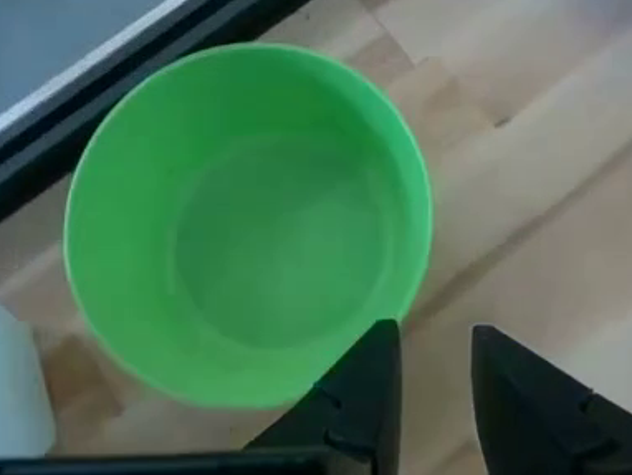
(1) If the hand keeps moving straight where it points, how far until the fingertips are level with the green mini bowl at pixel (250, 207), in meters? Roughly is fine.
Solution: 0.11
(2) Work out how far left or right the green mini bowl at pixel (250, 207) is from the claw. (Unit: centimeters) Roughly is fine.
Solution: 7 to the left
